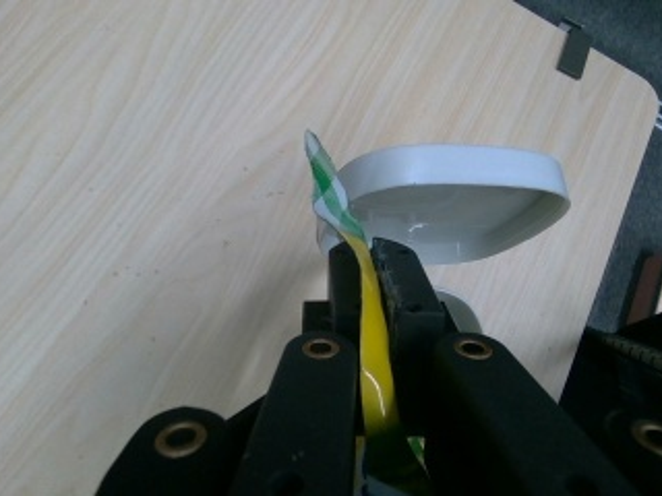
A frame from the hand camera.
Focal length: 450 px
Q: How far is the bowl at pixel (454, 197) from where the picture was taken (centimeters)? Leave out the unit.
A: 14
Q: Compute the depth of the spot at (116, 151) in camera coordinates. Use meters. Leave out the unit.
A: 0.29
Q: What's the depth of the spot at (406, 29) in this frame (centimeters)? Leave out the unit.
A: 35
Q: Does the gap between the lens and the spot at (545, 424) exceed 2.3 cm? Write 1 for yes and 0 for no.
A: 1
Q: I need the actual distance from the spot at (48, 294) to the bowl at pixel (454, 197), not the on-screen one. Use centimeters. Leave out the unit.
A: 24
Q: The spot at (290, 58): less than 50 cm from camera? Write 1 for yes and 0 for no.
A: 1
